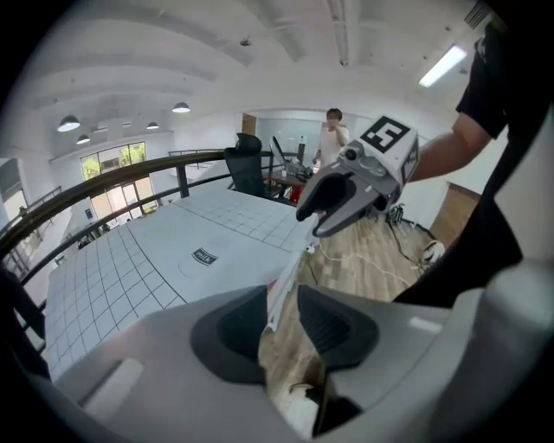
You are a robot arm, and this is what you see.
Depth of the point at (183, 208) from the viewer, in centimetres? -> 61.4 centimetres
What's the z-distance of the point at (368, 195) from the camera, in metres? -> 0.146 metres
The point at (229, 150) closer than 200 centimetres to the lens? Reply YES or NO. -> YES
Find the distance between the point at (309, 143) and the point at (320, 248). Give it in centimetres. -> 401.4 centimetres
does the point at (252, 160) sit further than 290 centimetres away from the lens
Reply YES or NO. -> NO
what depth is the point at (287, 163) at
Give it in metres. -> 1.732 metres
